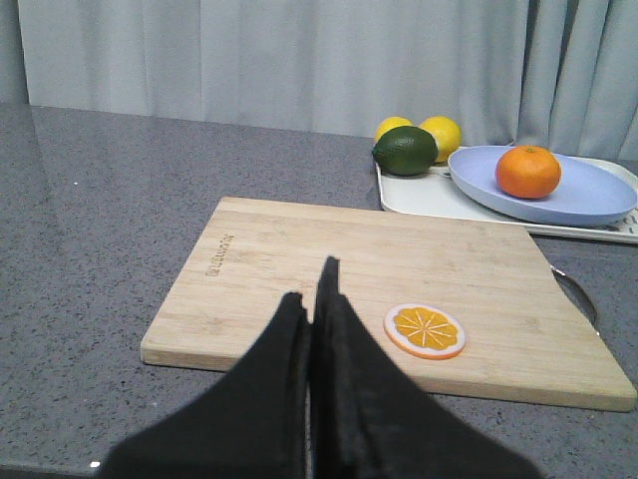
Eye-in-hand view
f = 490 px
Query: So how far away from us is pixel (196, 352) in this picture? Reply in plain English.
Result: Estimated at 327 millimeters.
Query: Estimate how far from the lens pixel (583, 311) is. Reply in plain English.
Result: About 422 millimeters from the camera.
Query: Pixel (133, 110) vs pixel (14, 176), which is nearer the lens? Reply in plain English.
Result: Pixel (14, 176) is nearer.
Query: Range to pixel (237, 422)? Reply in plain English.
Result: Around 65 millimeters.
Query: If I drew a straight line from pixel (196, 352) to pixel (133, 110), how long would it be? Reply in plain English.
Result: approx 629 millimeters
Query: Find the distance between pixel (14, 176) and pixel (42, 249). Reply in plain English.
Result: Estimated: 194 millimeters.
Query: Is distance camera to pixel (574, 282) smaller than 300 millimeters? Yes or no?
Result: no
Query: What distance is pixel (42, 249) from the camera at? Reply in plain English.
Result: Maybe 450 millimeters.
